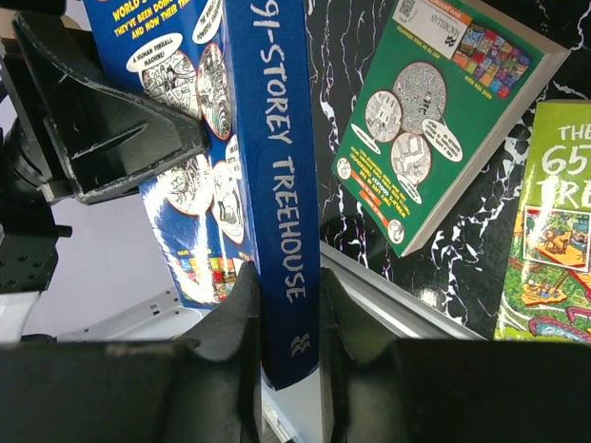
Between the spot at pixel x=124, y=67 and the spot at pixel x=553, y=400, the one lying at greater depth is the spot at pixel x=124, y=67.
Relative to the camera, the spot at pixel x=401, y=11 sits at a depth of 288 mm.
The real-world distance between the spot at pixel x=356, y=181 and the spot at pixel x=49, y=24 is approximately 276 mm.
